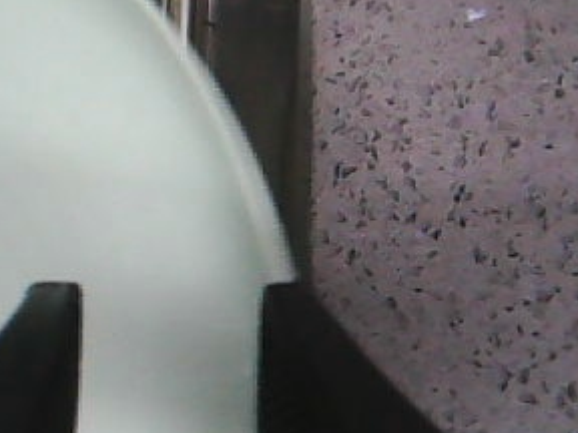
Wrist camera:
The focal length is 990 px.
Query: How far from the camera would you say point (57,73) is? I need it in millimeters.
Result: 190 mm from the camera.
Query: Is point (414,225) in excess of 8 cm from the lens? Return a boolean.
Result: true
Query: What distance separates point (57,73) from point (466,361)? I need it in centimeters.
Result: Best guess: 9.3 cm.
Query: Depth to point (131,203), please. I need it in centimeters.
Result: About 18.6 cm.
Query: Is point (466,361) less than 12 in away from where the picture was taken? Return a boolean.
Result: true
